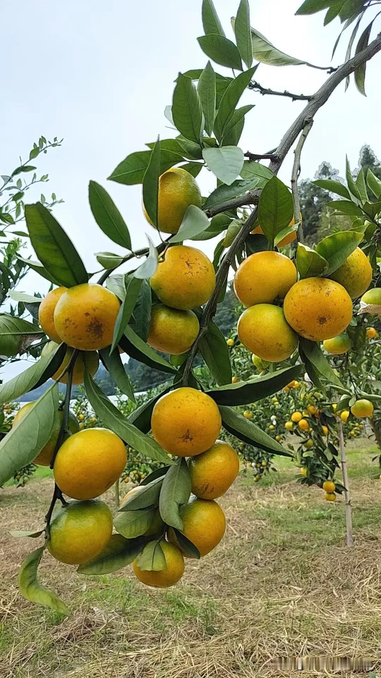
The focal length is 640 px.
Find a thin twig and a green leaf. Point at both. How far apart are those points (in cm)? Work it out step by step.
Thin twig: at (296, 176), depth ~ 69.4 cm
Green leaf: at (255, 387), depth ~ 59.9 cm
Gap across the image ~ 22.9 cm
Depth gap = 69.4 - 59.9 = 9.5 cm
Total distance = sqrt(gap across the image**2 + depth gap**2) = sqrt(22.9**2 + 9.5**2) = 24.8 cm
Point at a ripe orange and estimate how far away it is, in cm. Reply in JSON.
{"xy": [89, 463], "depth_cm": 52.6}
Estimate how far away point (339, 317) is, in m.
0.606
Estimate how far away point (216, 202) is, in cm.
59.7
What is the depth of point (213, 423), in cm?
58.9
